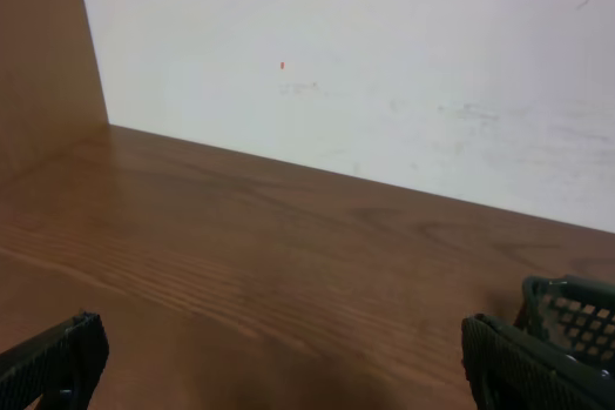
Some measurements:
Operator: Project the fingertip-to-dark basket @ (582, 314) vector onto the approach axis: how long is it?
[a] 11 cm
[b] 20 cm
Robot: [b] 20 cm
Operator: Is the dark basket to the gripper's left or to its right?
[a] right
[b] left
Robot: [a] right
